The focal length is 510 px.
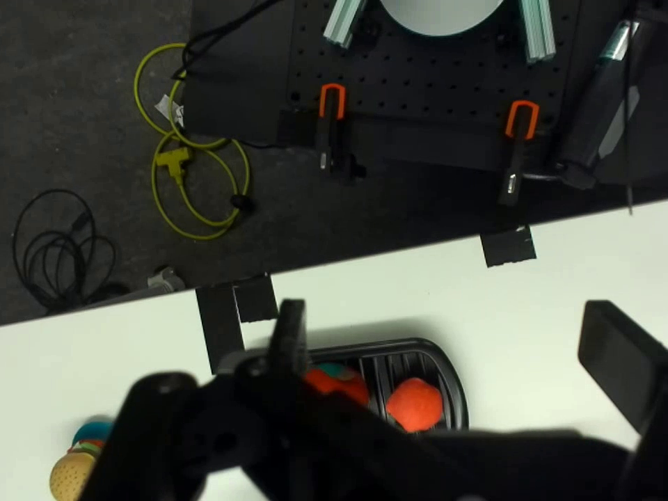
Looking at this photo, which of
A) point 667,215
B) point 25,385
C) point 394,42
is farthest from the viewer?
point 25,385

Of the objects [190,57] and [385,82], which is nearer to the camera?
[385,82]

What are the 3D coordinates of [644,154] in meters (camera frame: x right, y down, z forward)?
(0.299, -0.093, 0.488)

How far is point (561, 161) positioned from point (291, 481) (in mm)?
464

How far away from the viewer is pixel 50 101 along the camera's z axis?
5.478 ft

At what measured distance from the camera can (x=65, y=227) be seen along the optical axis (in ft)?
5.606

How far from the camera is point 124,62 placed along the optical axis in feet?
5.180

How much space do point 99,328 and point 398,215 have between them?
89.5cm

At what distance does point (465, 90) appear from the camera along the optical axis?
1.726 feet

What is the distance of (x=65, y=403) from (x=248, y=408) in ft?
2.330

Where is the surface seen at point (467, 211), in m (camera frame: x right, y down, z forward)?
(0.354, -0.103, 1.351)

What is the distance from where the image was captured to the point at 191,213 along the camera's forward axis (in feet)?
5.107

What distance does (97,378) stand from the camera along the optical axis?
0.683m

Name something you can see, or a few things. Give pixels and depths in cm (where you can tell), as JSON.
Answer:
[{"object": "tomato", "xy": [344, 388]}, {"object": "tray", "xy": [413, 346], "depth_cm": 52.3}]

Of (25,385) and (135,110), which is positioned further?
(135,110)

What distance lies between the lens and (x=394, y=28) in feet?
1.756

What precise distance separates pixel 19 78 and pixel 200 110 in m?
1.426

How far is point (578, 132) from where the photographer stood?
474 millimetres
